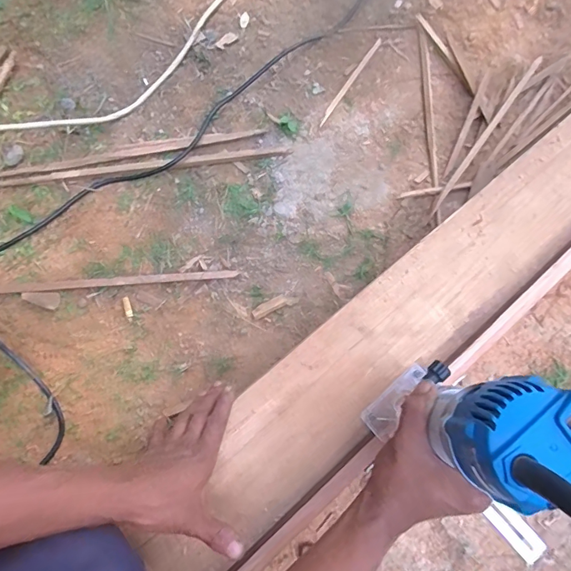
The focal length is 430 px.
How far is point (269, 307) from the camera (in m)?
0.61
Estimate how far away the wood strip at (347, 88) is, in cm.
72.1
